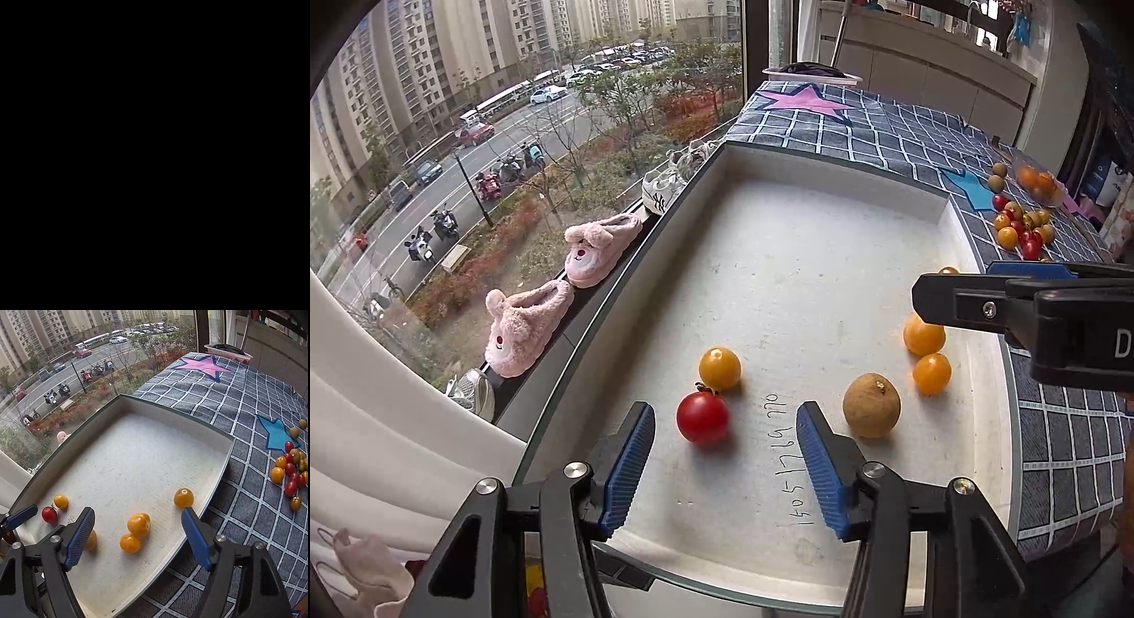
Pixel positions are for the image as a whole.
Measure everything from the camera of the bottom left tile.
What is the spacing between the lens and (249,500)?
15.8 cm

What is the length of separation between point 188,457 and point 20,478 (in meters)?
0.55

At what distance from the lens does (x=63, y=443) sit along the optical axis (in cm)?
18.9

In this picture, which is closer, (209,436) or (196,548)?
(196,548)

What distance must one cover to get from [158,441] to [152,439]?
0.01 meters

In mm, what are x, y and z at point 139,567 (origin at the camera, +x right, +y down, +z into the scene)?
(-13, 110, 127)

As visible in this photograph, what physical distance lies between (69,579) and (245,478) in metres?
0.27

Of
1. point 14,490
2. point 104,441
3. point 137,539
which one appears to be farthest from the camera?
point 14,490

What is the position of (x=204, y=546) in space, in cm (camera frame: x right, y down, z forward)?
(2.9, 4.5, 6.9)

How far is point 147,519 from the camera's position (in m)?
0.14

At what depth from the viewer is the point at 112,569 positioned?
0.12 meters

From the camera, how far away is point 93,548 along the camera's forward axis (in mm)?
138

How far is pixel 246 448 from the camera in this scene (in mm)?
199

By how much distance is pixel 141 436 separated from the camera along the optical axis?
0.22 metres

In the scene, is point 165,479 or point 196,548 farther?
point 165,479

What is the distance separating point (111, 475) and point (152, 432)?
3.62 inches

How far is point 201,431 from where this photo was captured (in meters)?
0.20
